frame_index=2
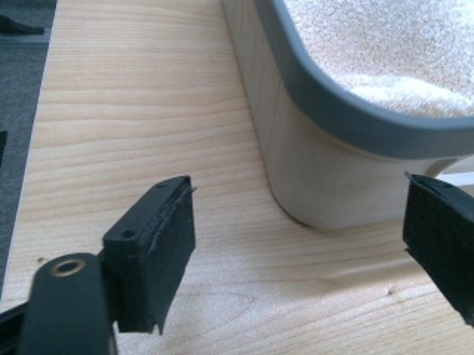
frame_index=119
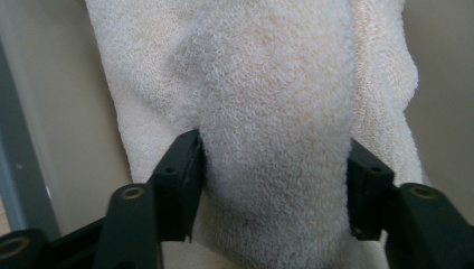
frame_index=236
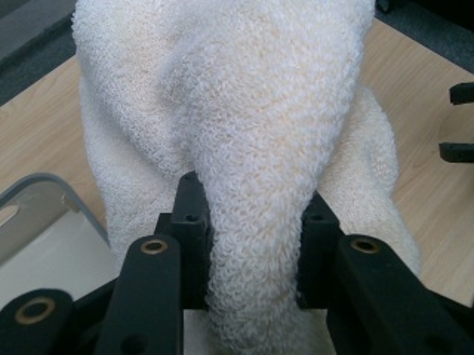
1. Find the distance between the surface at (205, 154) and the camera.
9.2 centimetres.
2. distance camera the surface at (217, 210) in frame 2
16.8 centimetres.
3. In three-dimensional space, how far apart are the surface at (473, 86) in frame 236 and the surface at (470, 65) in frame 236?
118.0 centimetres.
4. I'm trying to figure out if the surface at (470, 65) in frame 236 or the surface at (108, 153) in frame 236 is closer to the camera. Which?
The surface at (108, 153) in frame 236.
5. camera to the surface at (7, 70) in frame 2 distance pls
104.8 centimetres.
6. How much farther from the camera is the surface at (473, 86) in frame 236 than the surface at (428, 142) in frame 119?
22.6 centimetres.
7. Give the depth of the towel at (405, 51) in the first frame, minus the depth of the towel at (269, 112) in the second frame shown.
5.7 centimetres.
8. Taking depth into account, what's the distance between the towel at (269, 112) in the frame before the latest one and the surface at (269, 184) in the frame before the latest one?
2.4 centimetres.
